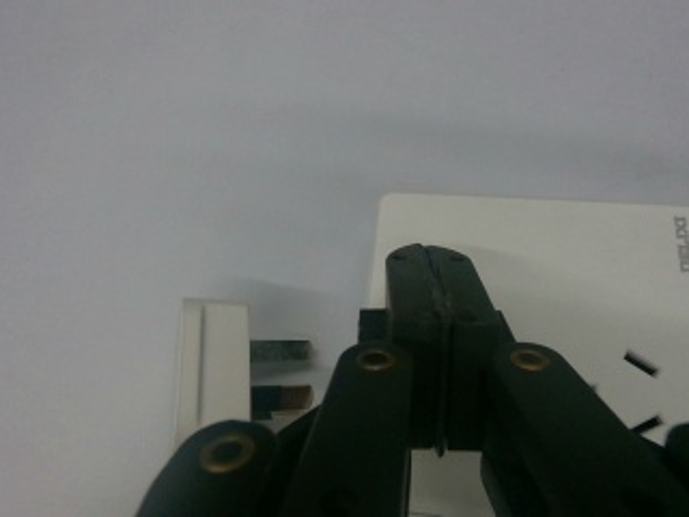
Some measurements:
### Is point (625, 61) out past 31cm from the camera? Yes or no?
no

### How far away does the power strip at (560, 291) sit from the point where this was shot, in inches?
4.4in

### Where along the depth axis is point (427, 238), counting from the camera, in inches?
4.8in

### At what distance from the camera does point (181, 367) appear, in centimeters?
10.7cm

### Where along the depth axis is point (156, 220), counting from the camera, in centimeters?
16.4cm

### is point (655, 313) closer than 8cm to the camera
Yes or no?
no

